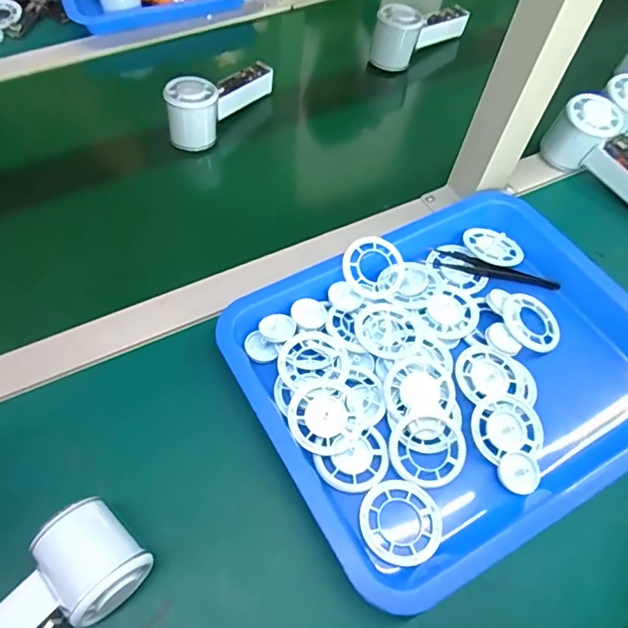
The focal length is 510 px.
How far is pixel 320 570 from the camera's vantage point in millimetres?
360

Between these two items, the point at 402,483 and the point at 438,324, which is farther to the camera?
the point at 438,324

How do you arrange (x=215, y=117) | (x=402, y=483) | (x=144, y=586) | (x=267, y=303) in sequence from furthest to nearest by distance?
(x=215, y=117), (x=267, y=303), (x=402, y=483), (x=144, y=586)

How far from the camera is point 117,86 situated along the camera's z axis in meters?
0.782

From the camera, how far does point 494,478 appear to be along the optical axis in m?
0.393

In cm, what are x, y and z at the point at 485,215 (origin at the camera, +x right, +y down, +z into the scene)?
(16.7, -9.6, 52.1)

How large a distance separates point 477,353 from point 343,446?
0.470ft

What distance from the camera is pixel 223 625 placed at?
0.342 m

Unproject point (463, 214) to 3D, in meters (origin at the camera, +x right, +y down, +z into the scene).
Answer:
(0.143, -0.095, 0.510)

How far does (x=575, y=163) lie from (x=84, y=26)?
63.0 cm

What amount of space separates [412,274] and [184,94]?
1.012 ft

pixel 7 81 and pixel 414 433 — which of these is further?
pixel 7 81

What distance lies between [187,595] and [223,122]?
19.50 inches

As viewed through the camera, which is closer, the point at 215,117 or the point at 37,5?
the point at 215,117

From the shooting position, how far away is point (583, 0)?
0.386 metres

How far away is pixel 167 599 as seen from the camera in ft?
1.128

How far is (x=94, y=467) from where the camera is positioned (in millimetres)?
366

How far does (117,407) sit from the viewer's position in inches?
15.45

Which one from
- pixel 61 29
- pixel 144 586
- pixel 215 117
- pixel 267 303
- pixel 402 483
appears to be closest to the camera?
pixel 144 586

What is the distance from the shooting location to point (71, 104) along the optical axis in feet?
2.570

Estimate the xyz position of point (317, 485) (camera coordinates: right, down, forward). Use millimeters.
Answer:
(2, 127, 374)

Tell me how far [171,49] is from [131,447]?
60.8 centimetres

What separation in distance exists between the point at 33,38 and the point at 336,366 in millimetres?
629
